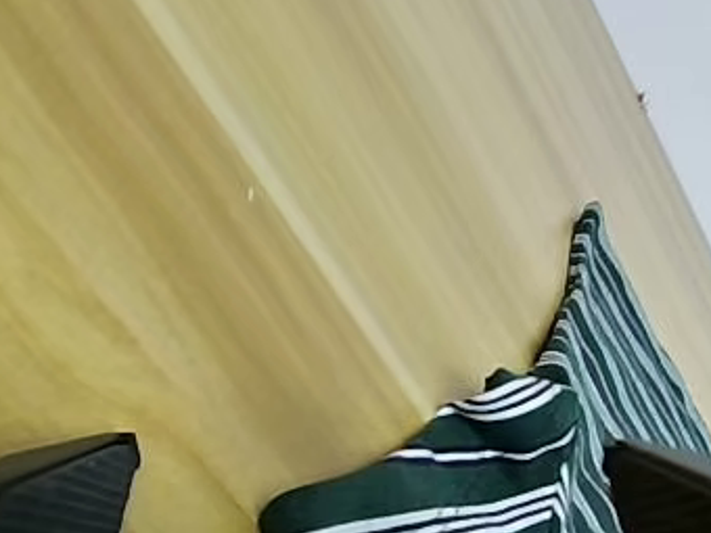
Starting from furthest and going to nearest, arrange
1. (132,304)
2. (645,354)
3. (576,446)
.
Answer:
1. (645,354)
2. (576,446)
3. (132,304)

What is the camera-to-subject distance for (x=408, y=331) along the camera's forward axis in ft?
0.594

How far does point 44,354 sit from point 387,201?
0.129 m

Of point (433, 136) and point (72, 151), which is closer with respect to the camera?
point (72, 151)

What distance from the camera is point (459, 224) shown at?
244mm

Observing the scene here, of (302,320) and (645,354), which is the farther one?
(645,354)

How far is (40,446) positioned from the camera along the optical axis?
8.9cm

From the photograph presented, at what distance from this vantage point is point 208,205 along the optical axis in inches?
5.44

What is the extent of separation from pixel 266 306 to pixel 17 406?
0.060 m

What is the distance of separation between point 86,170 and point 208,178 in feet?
0.096

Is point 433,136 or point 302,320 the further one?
point 433,136

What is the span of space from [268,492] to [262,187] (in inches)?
2.90

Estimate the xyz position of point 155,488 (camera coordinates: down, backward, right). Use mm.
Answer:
(37, -100, -33)

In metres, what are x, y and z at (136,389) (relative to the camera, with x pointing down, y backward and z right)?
(0.021, -0.104, -0.037)

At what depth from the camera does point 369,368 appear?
15.9cm

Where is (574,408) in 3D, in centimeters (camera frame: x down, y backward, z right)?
(5.1, -22.2, 7.9)

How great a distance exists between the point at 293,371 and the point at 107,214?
1.91 inches

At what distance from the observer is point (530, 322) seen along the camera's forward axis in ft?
0.852

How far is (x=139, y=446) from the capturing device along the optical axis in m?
0.101

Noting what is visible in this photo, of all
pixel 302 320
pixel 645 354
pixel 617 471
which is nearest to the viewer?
pixel 617 471

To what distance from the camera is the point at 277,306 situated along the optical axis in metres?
0.141

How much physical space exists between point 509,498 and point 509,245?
12.8 cm

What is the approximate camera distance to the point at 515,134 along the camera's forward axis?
0.346 meters
